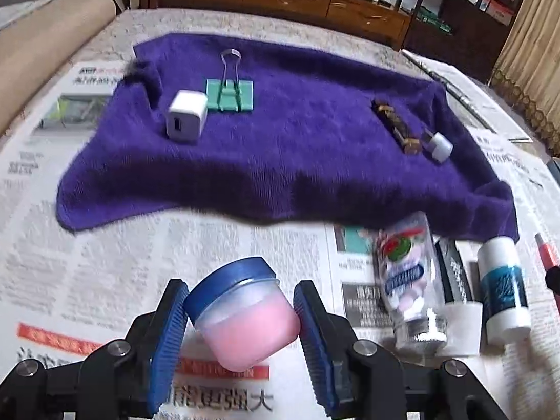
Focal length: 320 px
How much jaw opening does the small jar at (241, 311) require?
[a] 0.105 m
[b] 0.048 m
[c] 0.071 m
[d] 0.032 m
[d]
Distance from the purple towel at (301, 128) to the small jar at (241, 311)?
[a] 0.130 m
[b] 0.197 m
[b]
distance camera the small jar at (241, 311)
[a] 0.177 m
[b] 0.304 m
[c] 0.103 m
[c]
